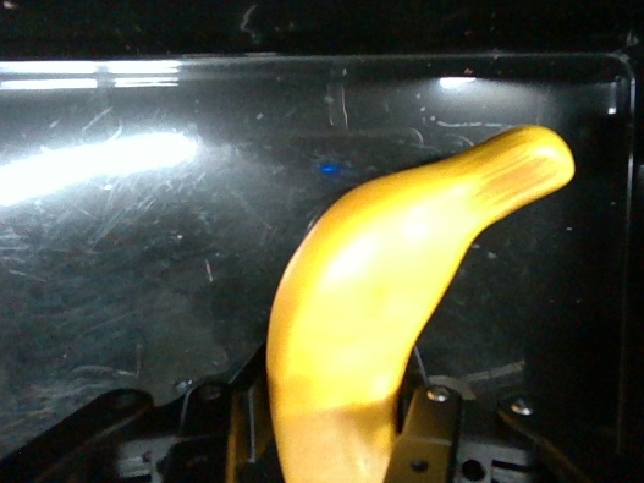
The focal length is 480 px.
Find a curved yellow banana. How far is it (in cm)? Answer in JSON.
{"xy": [373, 268], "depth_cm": 12.1}
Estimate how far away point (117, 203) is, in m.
0.150
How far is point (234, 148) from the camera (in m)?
0.150
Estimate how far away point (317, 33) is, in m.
0.132
